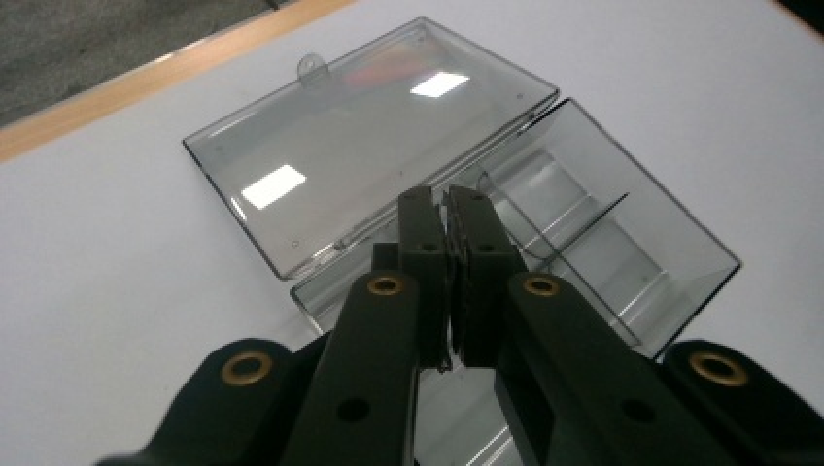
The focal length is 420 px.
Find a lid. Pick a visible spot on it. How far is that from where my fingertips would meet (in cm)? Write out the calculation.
Where the fingertips would meet: pixel (430, 214), depth ≈ 10.8 cm
Lid: pixel (376, 127), depth ≈ 26.7 cm
Ahead = object depth - fingertip depth = 26.7 - 10.8 = 15.9 cm
Right of the fingertips ≈ -2.8 cm
Down from the fingertips ≈ -6.2 cm
Straight-line distance = √(ahead² + right² + down²) = √(15.9² + (-2.8)² + (-6.2)²) = 17.3 cm
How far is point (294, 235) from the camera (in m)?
0.23
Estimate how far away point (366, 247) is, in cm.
20.7
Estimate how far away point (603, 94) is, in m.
0.30
